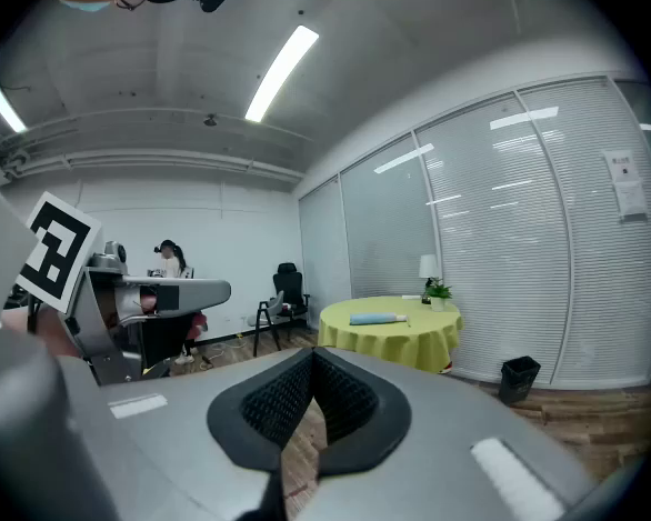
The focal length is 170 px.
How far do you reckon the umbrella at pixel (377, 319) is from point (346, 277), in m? 1.33 m
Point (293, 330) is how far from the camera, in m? 2.71 m
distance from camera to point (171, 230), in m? 1.93 m
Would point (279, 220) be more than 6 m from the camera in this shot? nope
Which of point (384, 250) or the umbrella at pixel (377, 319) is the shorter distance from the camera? the umbrella at pixel (377, 319)
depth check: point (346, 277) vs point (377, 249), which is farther point (346, 277)
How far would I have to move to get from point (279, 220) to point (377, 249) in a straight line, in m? 1.95 m
